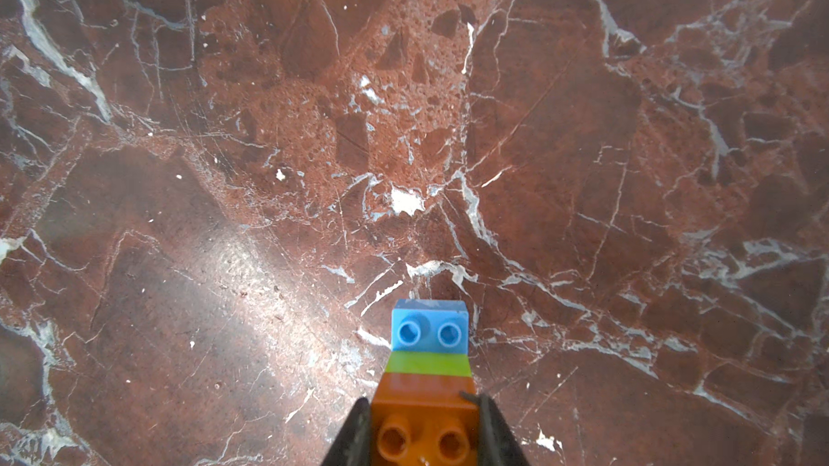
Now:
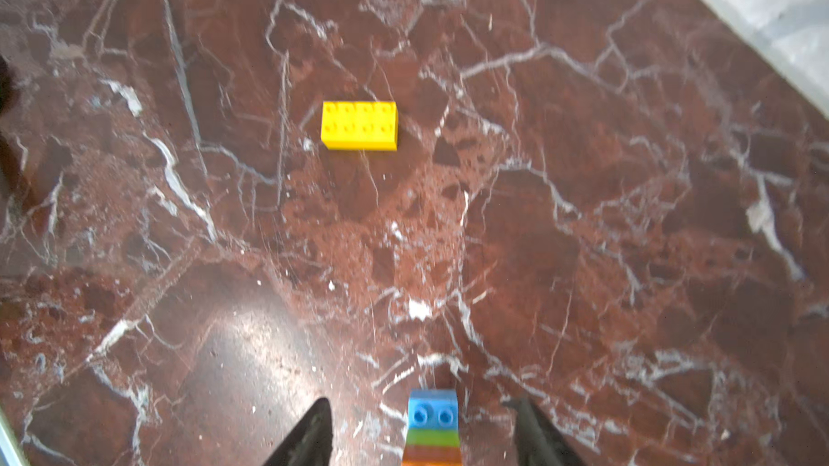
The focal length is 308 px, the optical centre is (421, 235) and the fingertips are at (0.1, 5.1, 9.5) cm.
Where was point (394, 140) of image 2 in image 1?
out of view
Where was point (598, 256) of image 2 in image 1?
[667, 109]
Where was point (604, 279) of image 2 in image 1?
[676, 142]
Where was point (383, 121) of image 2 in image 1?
out of view
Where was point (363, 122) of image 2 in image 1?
out of view
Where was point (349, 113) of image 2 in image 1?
out of view
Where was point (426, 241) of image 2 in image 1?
[413, 102]
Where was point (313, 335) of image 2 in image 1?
[261, 244]
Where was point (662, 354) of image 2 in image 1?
[753, 245]
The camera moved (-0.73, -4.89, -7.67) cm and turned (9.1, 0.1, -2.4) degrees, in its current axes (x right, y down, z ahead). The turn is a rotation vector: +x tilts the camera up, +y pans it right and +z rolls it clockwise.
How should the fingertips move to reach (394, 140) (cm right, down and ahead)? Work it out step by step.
In image 1: out of view, so can't triangulate
Estimated depth ≈ 26.4 cm
Right of the camera ≈ -2.3 cm
Down from the camera ≈ -7.6 cm
From the fingertips = (right, down, depth) - fingertips = (-2.3, -7.6, 26.4) - (0.1, 5.1, 9.5) = (-2.4, -12.7, 16.9) cm
If I closed now, would that point be between the fingertips? no
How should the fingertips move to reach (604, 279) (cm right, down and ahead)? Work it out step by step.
In image 1: (676, 142)
Lens distortion: small, but non-square pixels can throw off triangulation
Estimated depth ≈ 25.7 cm
Right of the camera ≈ 15.3 cm
Down from the camera ≈ 3.4 cm
From the fingertips = (right, down, depth) - fingertips = (15.3, 3.4, 25.7) - (0.1, 5.1, 9.5) = (15.2, -1.7, 16.2) cm
If I closed now, would that point be between the fingertips? no
